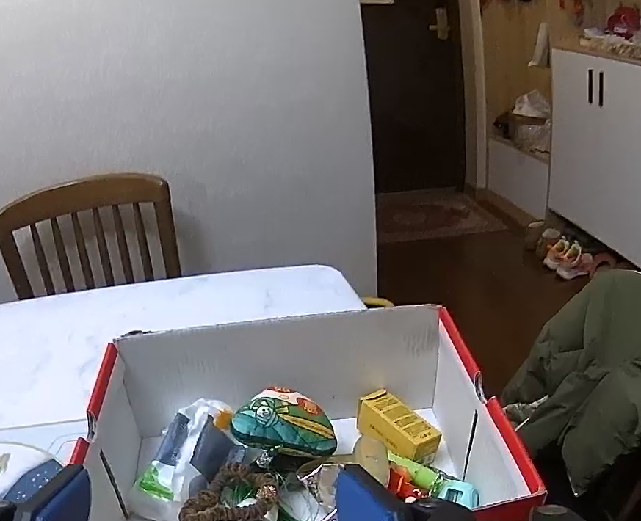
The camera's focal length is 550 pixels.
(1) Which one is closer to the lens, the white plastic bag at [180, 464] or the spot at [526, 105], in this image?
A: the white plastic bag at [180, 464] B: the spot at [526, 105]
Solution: A
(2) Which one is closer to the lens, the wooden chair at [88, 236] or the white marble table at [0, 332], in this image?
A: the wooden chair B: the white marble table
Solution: B
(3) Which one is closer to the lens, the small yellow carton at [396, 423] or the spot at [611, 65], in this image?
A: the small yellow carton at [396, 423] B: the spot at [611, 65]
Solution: A
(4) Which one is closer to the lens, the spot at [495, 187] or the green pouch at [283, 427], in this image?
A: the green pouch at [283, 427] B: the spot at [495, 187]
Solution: A
